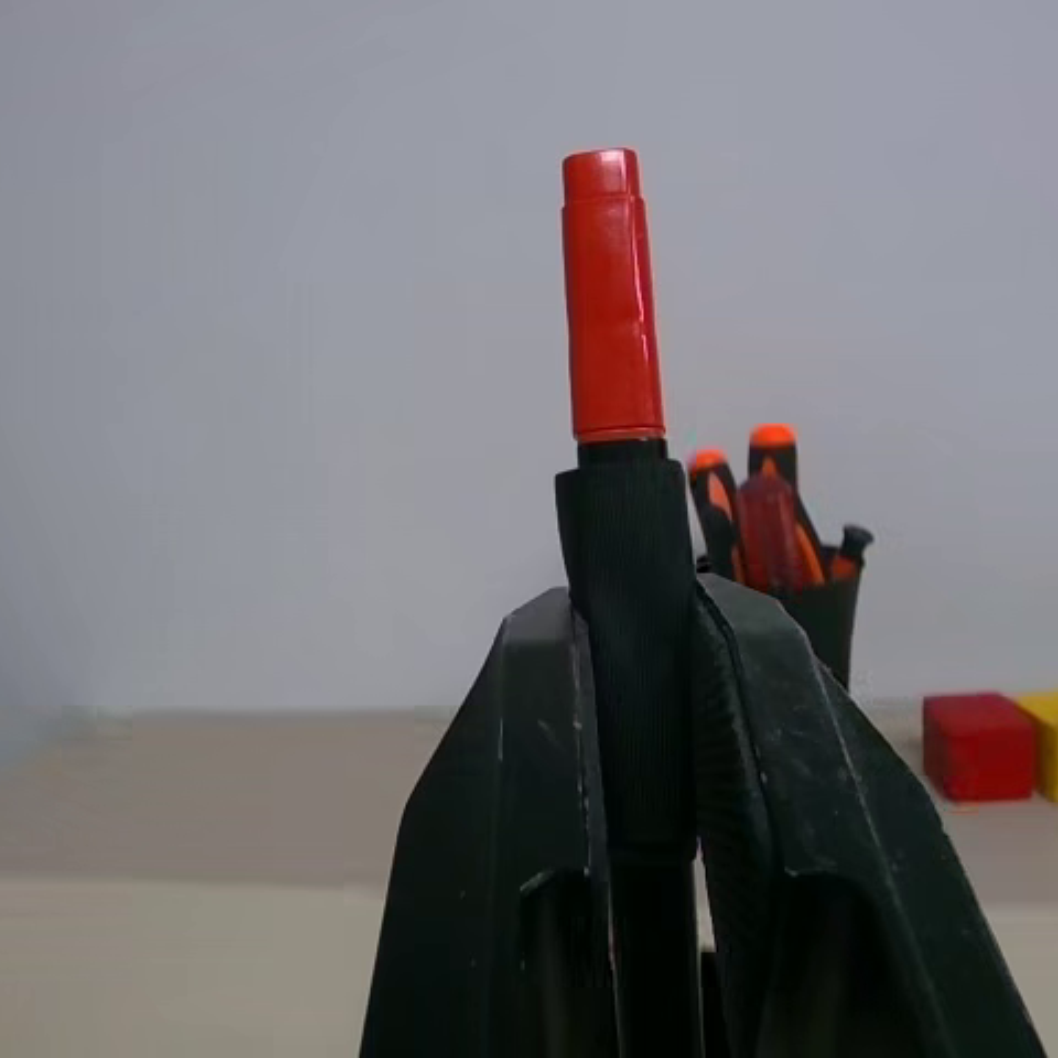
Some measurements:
Operator: The red-capped marker at pixel column 609, row 307 length (centimetres)?
Robot: 3.4
Operator: Can you tell how far the red-capped marker at pixel column 609, row 307 is from the camera (centimetres)?
Robot: 9.8
